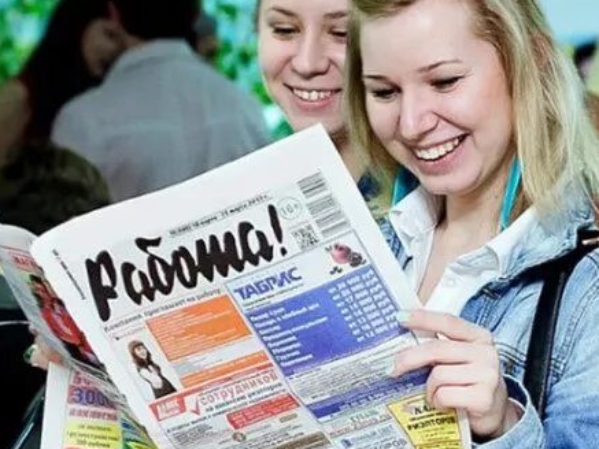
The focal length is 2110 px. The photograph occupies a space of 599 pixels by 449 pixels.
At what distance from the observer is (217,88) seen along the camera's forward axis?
4740mm

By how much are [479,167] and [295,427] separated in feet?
0.92

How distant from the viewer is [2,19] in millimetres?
9552

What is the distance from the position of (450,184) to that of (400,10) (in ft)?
0.52

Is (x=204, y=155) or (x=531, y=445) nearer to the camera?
(x=531, y=445)

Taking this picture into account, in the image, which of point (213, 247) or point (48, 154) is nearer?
point (213, 247)

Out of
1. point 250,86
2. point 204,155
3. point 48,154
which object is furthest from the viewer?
point 250,86

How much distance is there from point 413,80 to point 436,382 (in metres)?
0.31

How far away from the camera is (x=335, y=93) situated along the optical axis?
2.33m

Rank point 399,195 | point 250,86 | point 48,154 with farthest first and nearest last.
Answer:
point 250,86
point 48,154
point 399,195

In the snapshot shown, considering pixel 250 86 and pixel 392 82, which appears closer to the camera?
pixel 392 82

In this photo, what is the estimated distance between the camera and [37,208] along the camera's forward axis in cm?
340

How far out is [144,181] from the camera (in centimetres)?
467

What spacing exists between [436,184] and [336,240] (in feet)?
0.66

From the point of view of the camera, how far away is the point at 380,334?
1.67 m

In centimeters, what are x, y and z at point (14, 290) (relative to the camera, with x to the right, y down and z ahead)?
(-25, 6, 189)

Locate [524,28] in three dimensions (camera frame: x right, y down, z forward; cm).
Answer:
(20, -17, 185)

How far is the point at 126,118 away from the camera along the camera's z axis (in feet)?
15.4

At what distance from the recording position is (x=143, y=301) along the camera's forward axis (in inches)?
67.3

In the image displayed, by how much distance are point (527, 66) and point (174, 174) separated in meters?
2.80

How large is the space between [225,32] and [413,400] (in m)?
8.17

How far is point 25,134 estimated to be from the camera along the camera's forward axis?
5478 millimetres

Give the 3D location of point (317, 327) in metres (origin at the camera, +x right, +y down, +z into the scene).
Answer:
(0.01, 0.08, 1.69)
